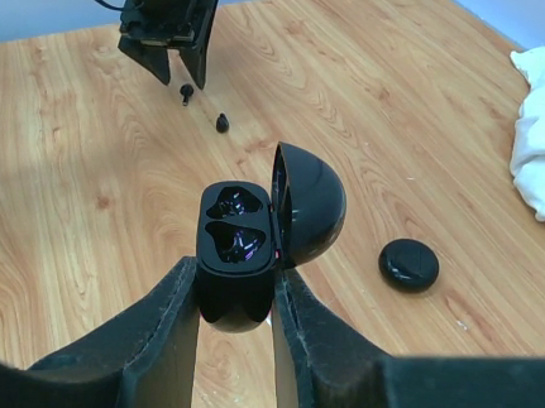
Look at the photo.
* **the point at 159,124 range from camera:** 54.3cm
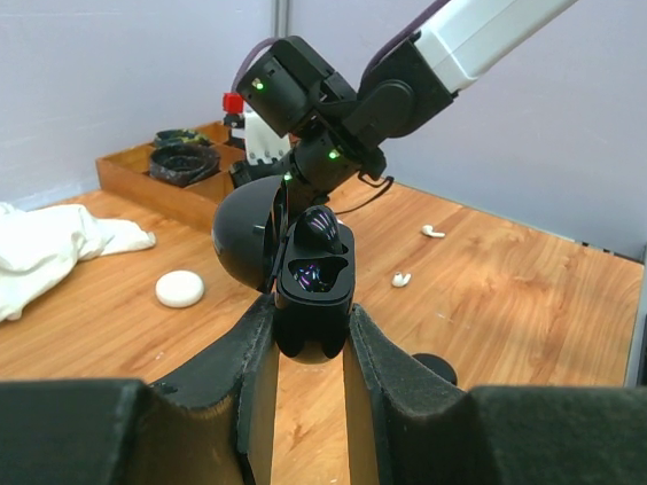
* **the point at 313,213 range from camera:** 12.7cm
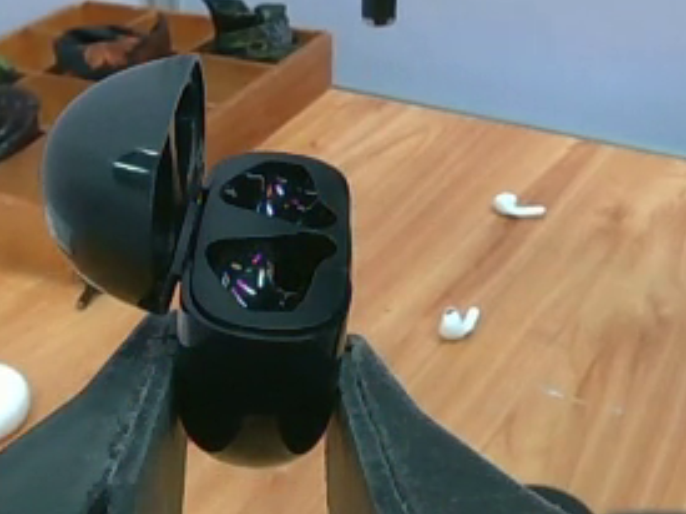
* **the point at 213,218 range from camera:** 11.9cm
